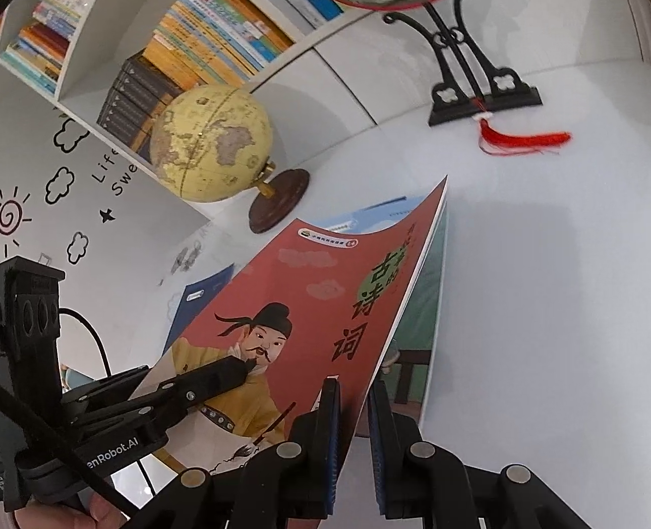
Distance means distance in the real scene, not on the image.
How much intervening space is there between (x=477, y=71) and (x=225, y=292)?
381 millimetres

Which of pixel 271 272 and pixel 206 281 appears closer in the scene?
pixel 271 272

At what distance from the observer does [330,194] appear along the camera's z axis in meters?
0.44

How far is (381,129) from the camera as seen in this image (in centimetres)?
46.0

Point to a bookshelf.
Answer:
(204, 28)

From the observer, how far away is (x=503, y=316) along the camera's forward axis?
0.19 meters

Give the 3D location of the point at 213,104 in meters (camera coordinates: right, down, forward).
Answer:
(-0.151, -0.219, 0.360)

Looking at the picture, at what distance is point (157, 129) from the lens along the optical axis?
14.61 inches

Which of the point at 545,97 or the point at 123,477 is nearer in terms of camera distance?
the point at 545,97

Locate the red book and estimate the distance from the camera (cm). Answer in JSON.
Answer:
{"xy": [305, 306], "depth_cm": 21.1}

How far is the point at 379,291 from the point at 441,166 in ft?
0.72

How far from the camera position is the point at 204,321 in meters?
0.20

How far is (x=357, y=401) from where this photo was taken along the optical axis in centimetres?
11.2

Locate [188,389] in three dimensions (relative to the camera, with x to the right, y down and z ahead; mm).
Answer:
(-75, 64, 145)

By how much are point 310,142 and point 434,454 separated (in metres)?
0.55

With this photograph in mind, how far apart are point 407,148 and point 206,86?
0.30 meters

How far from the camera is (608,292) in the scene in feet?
0.47

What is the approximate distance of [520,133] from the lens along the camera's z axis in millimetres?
271

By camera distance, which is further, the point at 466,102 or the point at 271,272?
the point at 466,102
